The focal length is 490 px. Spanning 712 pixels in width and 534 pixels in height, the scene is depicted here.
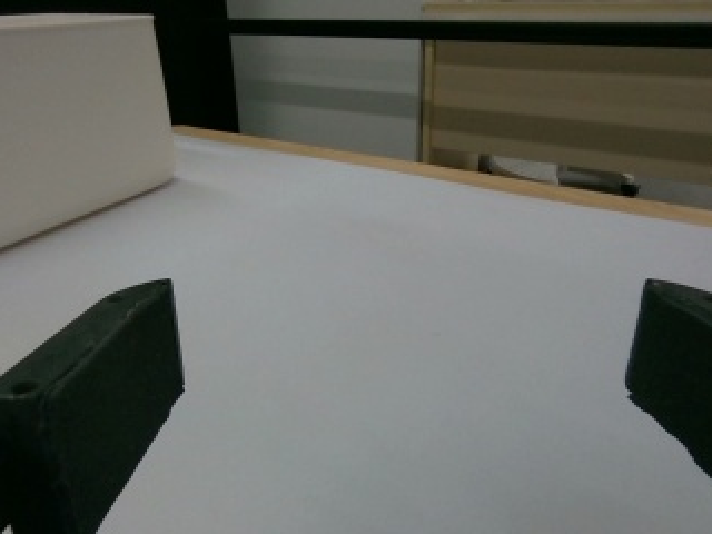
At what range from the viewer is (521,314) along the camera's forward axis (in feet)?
0.90

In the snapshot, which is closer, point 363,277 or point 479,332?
point 479,332

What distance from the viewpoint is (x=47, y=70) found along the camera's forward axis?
34.5 cm

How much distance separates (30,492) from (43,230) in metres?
0.39

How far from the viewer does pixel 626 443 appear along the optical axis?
195mm

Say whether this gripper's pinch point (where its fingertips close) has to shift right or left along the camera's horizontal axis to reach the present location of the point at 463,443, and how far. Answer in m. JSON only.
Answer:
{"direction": "right", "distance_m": 0.034}

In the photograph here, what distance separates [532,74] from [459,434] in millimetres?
1328

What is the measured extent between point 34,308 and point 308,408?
0.633ft

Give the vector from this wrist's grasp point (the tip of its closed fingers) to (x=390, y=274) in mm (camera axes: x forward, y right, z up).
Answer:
(202, 13, 1)

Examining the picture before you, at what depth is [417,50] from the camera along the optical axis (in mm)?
1429

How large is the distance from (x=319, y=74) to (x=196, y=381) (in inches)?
60.69

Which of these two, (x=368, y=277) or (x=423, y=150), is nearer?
(x=368, y=277)

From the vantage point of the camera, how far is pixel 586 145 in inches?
52.16

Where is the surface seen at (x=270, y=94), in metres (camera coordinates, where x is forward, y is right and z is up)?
(1.727, -0.306, 0.616)

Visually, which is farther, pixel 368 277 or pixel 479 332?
pixel 368 277

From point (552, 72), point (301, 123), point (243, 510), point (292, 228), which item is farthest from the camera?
point (301, 123)

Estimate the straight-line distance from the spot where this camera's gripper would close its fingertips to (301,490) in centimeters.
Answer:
10.7

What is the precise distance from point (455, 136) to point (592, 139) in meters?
0.40

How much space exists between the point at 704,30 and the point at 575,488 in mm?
1117

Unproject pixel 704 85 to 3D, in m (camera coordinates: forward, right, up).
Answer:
(1.115, 0.815, 0.424)

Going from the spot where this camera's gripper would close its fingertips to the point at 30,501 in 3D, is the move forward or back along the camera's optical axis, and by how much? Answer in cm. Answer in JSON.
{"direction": "back", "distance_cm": 5.4}

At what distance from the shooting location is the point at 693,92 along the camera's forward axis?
113.3 centimetres

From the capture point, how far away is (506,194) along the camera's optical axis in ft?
1.41

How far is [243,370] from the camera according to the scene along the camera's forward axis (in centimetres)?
23.9

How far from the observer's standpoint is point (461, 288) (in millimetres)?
300

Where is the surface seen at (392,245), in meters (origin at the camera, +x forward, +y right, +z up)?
(0.351, 0.027, 0.015)

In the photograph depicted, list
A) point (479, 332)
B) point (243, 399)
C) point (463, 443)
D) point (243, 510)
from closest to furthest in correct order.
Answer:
point (243, 510) → point (463, 443) → point (243, 399) → point (479, 332)
